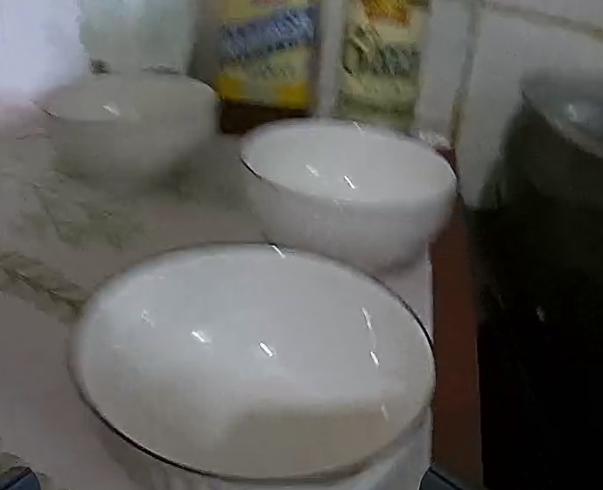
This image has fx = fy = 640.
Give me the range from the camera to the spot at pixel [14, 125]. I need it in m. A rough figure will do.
0.52 metres.

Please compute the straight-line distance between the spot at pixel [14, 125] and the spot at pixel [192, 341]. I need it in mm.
372 millimetres.

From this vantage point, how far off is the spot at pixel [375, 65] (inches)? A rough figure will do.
19 inches.

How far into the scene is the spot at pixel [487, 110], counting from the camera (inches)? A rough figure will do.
21 inches.

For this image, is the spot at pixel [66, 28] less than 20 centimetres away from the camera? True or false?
False.

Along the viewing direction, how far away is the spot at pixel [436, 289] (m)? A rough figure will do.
0.35 metres.

